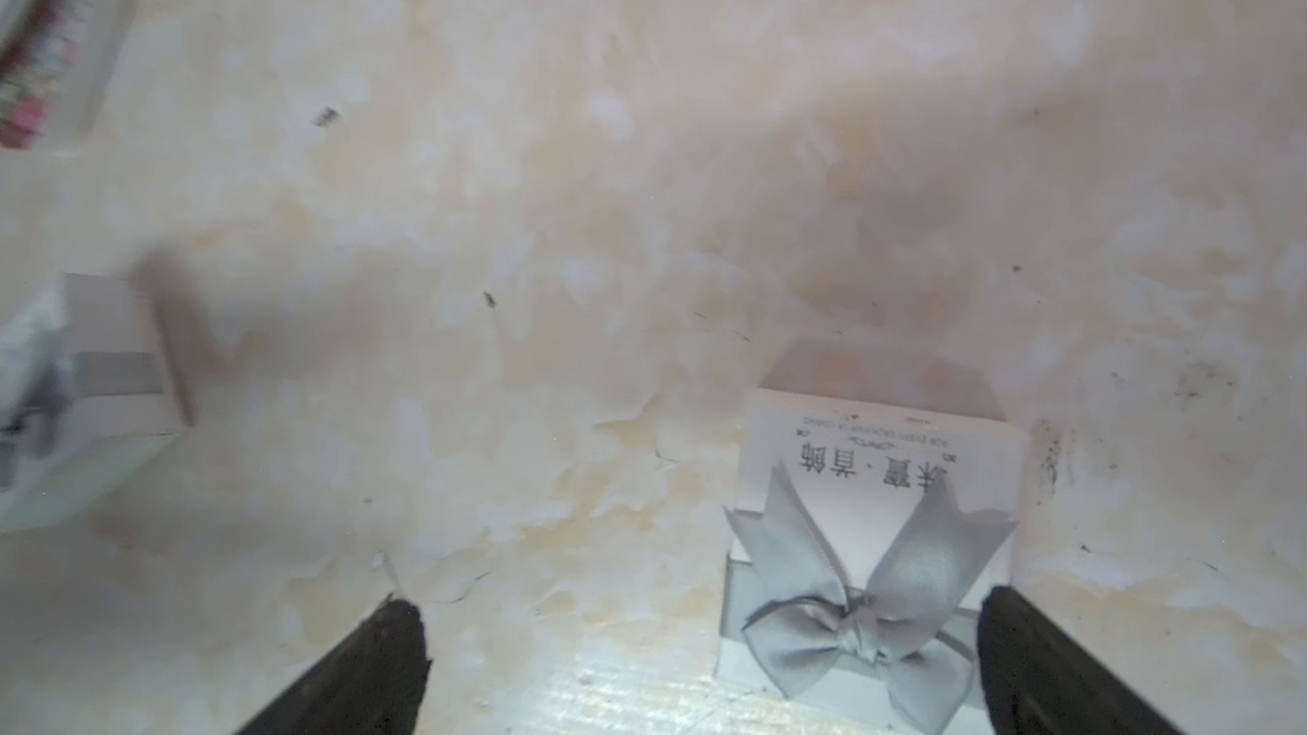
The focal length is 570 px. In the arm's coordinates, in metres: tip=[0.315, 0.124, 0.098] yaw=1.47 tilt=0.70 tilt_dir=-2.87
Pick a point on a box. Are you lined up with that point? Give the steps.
Box: pixel (860, 456)
Going straight down, the gripper lands at: (773, 545)
Offset right in the picture ≈ 0.024 m
Offset up in the picture ≈ 0.024 m
Picture right, in the arm's axes = (cos(yaw), sin(yaw)) = (cos(1.47), sin(1.47)) = (0.101, 0.995)
Picture up, in the arm's axes = (-sin(yaw), cos(yaw)) = (-0.995, 0.101)
Move = offset right × picture right + offset up × picture up = 0.024 × (0.101, 0.995) + 0.024 × (-0.995, 0.101) = (-0.021, 0.026) m
New position = tip + move = (0.315, 0.124) + (-0.021, 0.026) = (0.294, 0.150) m
Distance to move = √((-0.021)² + 0.026²) = 0.033 m
Lined up (within 0.02 m)? 0.033 ≥ 0.02, so no
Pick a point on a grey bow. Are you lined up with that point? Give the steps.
Grey bow: pixel (815, 624)
Going straight down, the gripper lands at: (773, 545)
Offset right in the picture ≈ 0.011 m
Offset up in the picture ≈ -0.017 m
Picture right, in the arm's axes = (cos(yaw), sin(yaw)) = (cos(1.47), sin(1.47)) = (0.101, 0.995)
Picture up, in the arm's axes = (-sin(yaw), cos(yaw)) = (-0.995, 0.101)
Move = offset right × picture right + offset up × picture up = 0.011 × (0.101, 0.995) + (-0.017) × (-0.995, 0.101) = (0.018, 0.009) m
New position = tip + move = (0.315, 0.124) + (0.018, 0.009) = (0.333, 0.133) m
Distance to move = √(0.018² + 0.009²) = 0.02012 m
Lined up (within 0.02 m)? 0.02012 ≥ 0.02, so no
